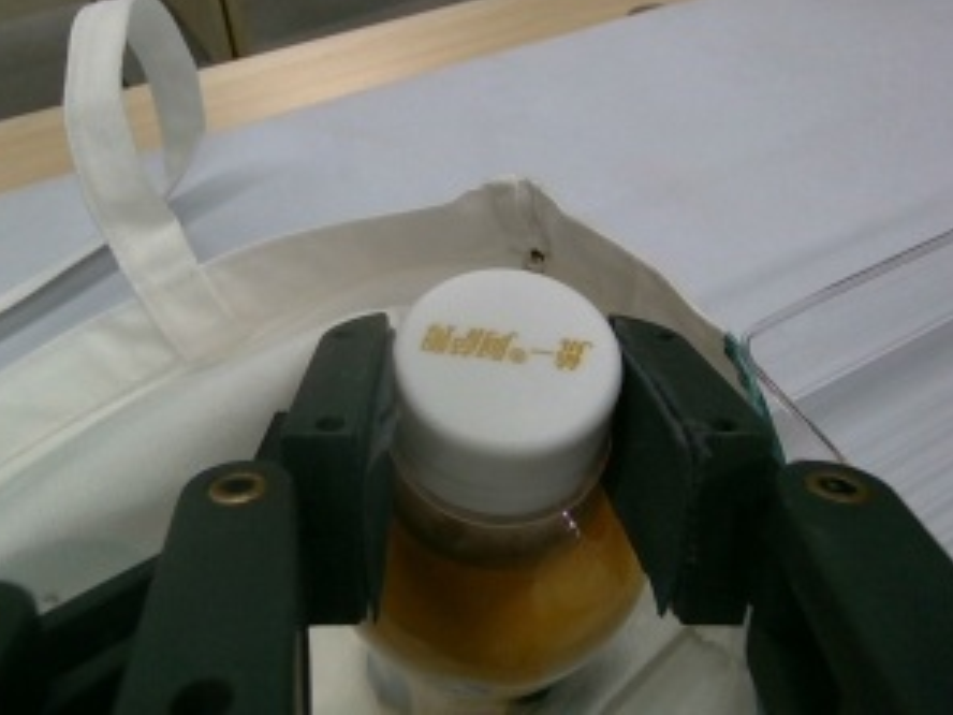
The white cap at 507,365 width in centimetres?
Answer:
3
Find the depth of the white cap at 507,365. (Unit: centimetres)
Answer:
9
